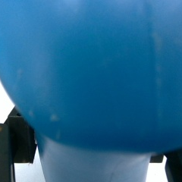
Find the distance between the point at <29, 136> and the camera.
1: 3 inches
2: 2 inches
1
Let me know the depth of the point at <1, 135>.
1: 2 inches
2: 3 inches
2
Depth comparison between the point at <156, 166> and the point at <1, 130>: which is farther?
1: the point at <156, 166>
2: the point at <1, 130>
1
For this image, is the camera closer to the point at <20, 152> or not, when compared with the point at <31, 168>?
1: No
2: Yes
2
